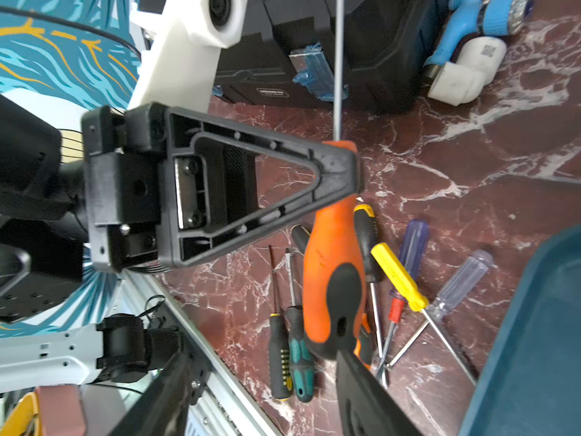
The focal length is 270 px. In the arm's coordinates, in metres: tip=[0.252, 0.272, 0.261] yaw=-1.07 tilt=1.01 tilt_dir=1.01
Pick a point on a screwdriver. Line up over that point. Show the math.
Screwdriver: pixel (302, 362)
Spot straight below the gripper: (410, 340)
Offset right in the picture: about -0.118 m
Offset up in the picture: about -0.026 m
Picture right, in the arm's axes = (cos(yaw), sin(yaw)) = (cos(-1.07), sin(-1.07)) = (0.480, -0.877)
Picture up, in the arm's axes = (-sin(yaw), cos(yaw)) = (0.877, 0.480)
Move = offset right * picture right + offset up * picture up = -0.118 * (0.480, -0.877) + (-0.026) * (0.877, 0.480) = (-0.079, 0.091) m
Goal = tip + move = (0.252, 0.272) + (-0.079, 0.091) = (0.173, 0.363) m
Length of the move = sqrt((-0.079)^2 + 0.091^2) = 0.121 m
Already lined up (within 0.02 m)? 0.121 >= 0.02, so no
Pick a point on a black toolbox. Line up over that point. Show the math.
Black toolbox: pixel (395, 9)
Spot straight below the gripper: (410, 340)
Offset right in the picture: about 0.060 m, ignoring height (the point only appears left of the landing spot because of the viewpoint)
Offset up in the picture: about 0.252 m
Picture right, in the arm's axes = (cos(yaw), sin(yaw)) = (cos(-1.07), sin(-1.07)) = (0.480, -0.877)
Picture up, in the arm's axes = (-sin(yaw), cos(yaw)) = (0.877, 0.480)
Move = offset right * picture right + offset up * picture up = 0.060 * (0.480, -0.877) + 0.252 * (0.877, 0.480) = (0.250, 0.068) m
Goal = tip + move = (0.252, 0.272) + (0.250, 0.068) = (0.502, 0.340) m
Length of the move = sqrt(0.250^2 + 0.068^2) = 0.259 m
Already lined up (within 0.02 m)? 0.259 >= 0.02, so no
